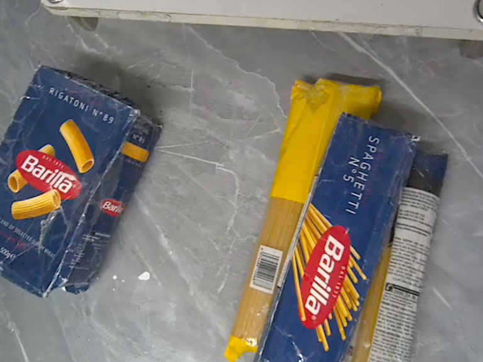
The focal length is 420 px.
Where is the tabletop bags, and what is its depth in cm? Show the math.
Pixel: (325, 270)
Endpoints: (285, 271), (365, 298)
Size in the image = √((365 − 285)² + (298 − 271)²) = 84 px
True size ≈ 6.9 cm
Depth = focal length × true size ÷ size in the image = 420 × 6.9 ÷ 84 = 34.5 cm
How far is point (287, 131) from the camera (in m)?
0.43
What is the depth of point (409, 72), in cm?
44.2
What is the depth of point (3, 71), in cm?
57.8
